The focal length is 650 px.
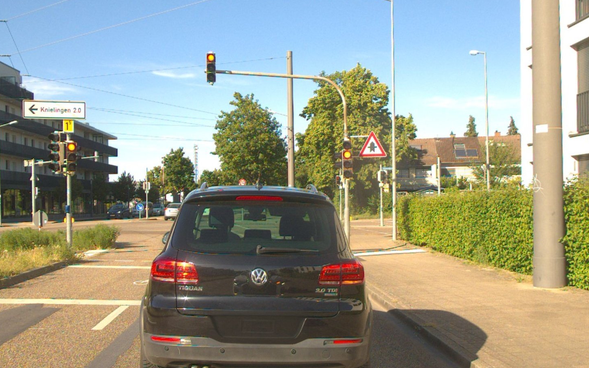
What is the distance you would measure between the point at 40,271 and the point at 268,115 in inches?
2121

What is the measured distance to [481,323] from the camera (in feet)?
26.1

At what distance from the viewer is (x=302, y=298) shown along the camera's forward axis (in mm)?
4643

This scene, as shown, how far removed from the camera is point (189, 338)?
4712mm

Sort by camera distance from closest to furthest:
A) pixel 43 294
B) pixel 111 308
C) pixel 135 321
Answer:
pixel 135 321
pixel 111 308
pixel 43 294

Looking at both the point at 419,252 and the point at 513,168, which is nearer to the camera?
the point at 419,252

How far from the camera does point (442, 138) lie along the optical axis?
255 feet

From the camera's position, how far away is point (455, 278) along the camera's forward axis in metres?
12.3

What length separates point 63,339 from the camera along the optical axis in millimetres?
7246

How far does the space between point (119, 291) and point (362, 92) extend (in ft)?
135

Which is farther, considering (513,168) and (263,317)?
(513,168)

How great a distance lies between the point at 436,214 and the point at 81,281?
10.5 meters

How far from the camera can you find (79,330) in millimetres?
7779

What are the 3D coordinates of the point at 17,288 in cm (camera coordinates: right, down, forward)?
(-486, 175, 1130)

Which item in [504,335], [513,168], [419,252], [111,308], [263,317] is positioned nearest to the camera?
[263,317]

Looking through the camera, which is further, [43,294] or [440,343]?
[43,294]

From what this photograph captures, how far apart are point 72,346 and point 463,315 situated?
4795 mm

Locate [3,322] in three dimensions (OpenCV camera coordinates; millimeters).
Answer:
(-3686, 1673, 8141)

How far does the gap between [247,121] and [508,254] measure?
5591 centimetres

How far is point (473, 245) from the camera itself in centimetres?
1540

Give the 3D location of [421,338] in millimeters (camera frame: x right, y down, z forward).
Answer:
(1517, 1761, 7885)

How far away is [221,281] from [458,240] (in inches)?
512

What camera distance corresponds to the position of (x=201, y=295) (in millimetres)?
4600
